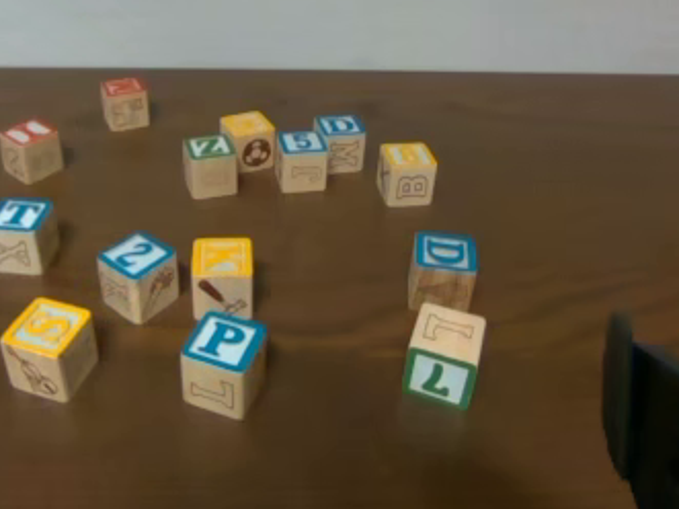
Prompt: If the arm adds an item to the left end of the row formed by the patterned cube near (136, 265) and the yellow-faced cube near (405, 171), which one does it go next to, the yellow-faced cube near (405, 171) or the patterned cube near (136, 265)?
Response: The patterned cube

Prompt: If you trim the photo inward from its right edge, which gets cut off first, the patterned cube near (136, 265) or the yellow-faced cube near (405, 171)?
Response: The yellow-faced cube

